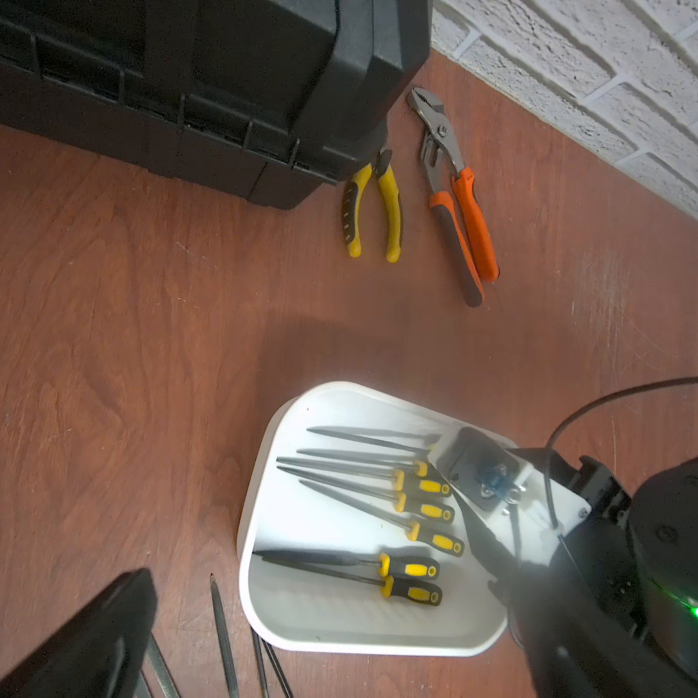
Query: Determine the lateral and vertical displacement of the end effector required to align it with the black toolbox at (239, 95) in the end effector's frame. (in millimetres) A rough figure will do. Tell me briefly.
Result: Shift 48 millimeters left and 110 millimeters up.
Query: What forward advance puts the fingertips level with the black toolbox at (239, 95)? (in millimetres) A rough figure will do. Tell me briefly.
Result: It's 165 millimeters.
